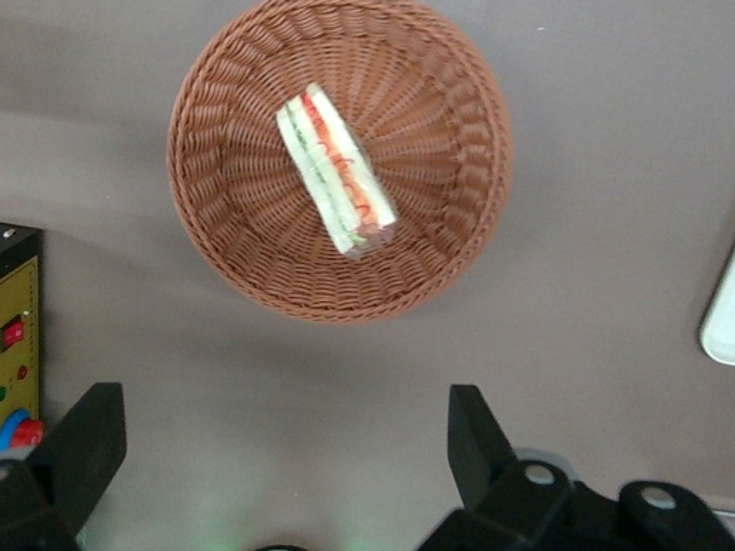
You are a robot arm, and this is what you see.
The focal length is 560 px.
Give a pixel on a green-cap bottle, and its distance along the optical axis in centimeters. green-cap bottle not found
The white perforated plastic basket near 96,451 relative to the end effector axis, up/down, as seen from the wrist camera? not in frame
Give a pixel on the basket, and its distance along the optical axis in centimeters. 338,150, 44.2cm
